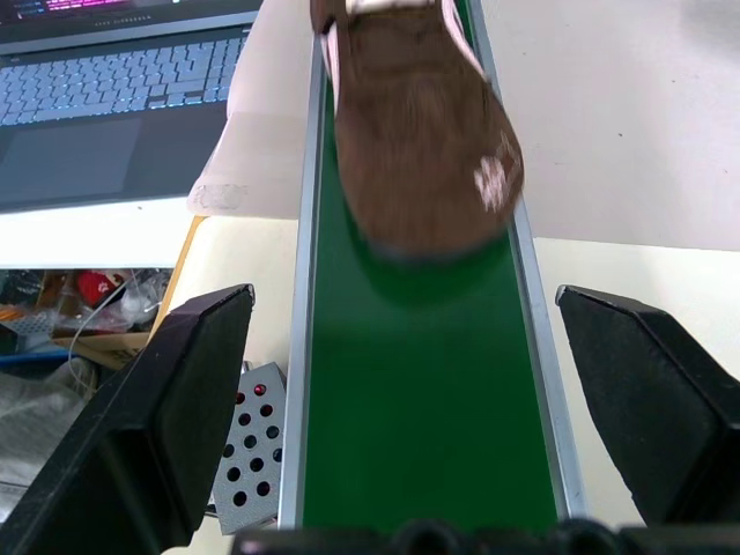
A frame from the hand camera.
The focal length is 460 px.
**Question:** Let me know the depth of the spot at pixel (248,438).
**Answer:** about 18 cm

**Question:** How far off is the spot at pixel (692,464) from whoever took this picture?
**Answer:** about 6 cm

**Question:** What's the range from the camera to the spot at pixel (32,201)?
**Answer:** about 37 cm

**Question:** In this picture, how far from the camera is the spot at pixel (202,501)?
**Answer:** about 7 cm

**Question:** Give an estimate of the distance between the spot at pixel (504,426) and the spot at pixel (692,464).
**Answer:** about 6 cm

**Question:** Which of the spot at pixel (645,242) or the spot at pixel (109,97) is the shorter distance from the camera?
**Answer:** the spot at pixel (645,242)

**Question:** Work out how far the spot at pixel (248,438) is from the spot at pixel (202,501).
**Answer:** about 12 cm

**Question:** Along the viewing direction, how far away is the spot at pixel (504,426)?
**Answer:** about 12 cm

